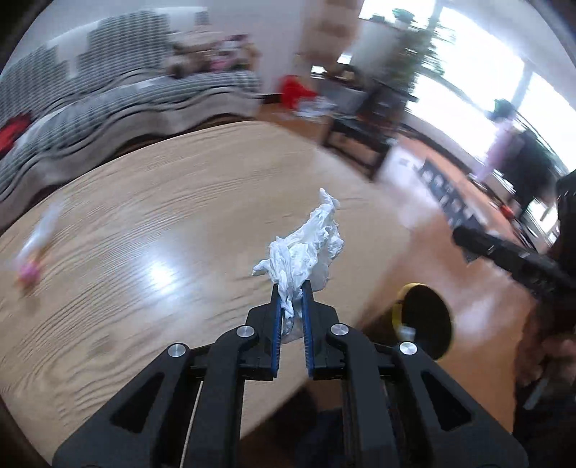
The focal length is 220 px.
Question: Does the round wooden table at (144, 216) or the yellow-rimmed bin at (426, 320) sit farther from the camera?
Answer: The yellow-rimmed bin.

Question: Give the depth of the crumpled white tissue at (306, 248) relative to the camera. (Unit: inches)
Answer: About 4.8in.

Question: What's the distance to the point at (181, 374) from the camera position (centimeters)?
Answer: About 5.5cm.

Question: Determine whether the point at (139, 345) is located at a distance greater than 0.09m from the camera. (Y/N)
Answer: Y.

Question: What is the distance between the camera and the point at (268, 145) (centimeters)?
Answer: About 48.5cm.

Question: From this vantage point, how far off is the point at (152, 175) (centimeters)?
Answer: About 34.3cm.

